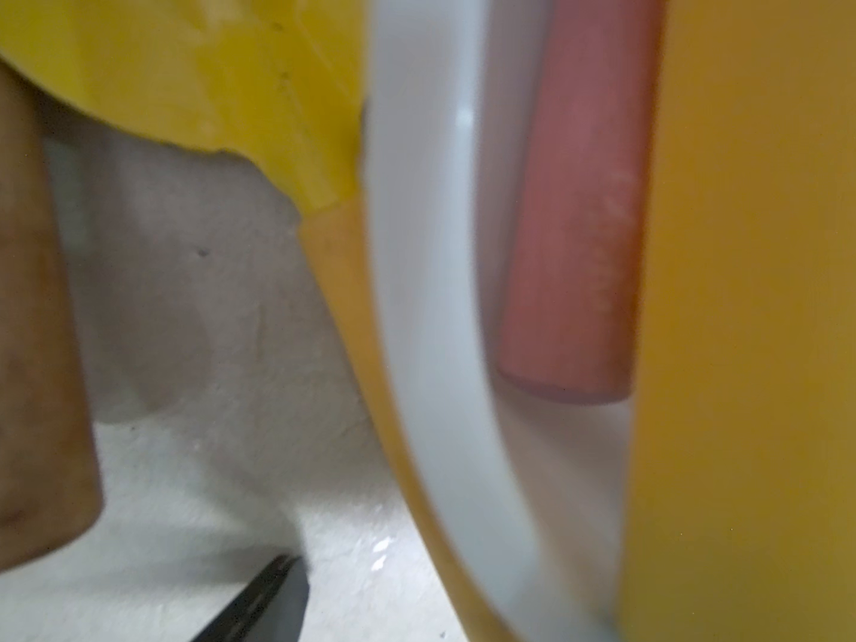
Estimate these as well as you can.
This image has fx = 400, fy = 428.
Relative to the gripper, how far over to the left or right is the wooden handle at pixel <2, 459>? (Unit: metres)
left: 0.060 metres

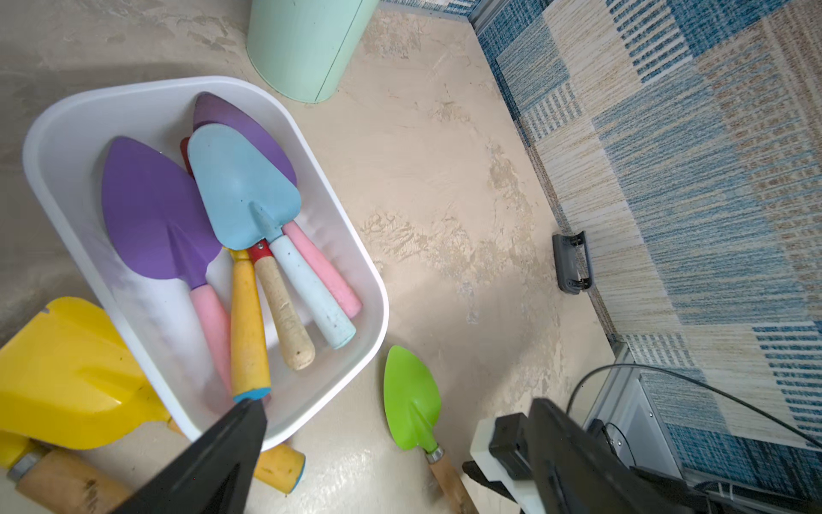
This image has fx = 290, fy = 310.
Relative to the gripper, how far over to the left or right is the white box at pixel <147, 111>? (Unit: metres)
left: 0.183 metres

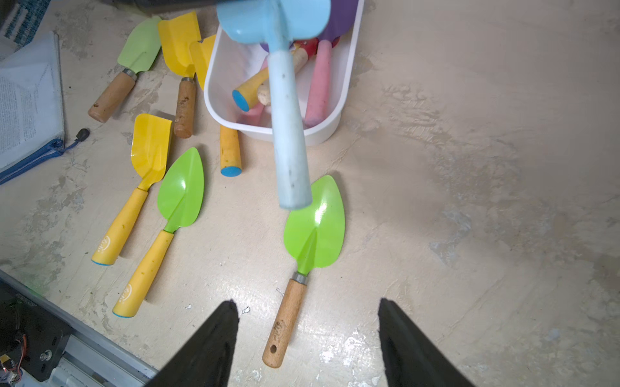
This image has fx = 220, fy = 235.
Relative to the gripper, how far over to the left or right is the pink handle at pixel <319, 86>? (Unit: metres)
right: 0.014 metres

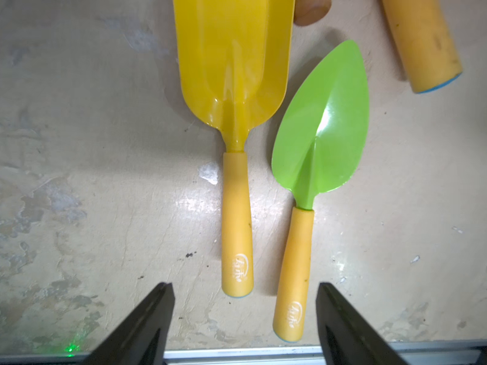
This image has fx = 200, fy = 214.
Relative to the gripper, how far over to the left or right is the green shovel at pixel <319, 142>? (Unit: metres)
right: 0.053 metres

